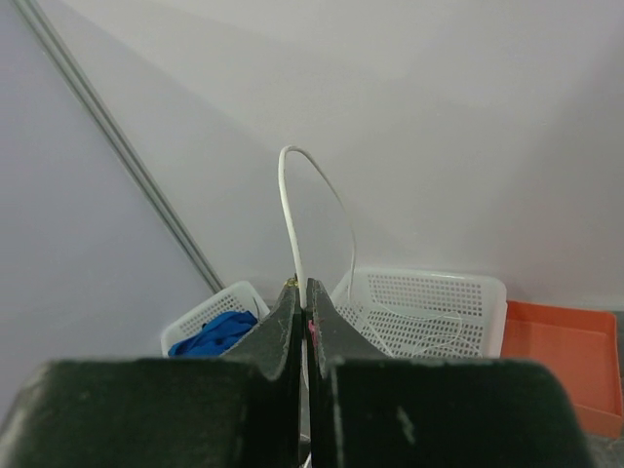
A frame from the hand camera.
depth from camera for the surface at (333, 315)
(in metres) 0.103 metres
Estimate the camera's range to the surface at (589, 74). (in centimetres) 51.5 centimetres
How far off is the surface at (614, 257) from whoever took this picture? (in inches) 26.5 inches
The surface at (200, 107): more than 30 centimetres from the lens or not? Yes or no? yes
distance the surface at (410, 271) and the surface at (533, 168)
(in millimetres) 321 millimetres
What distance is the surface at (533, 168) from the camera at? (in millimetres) 621 millimetres
